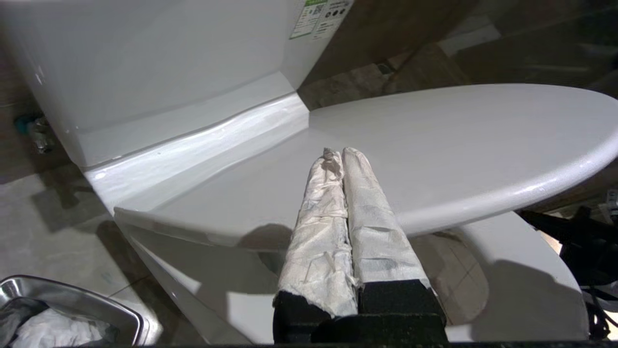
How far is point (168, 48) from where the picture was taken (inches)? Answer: 13.1 in
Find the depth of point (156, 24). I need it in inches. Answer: 11.7 in
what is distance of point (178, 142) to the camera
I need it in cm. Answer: 51.4 cm
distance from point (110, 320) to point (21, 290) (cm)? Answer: 13.2 cm
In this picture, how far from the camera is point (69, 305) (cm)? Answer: 49.6 cm
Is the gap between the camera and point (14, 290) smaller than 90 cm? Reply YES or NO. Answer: YES
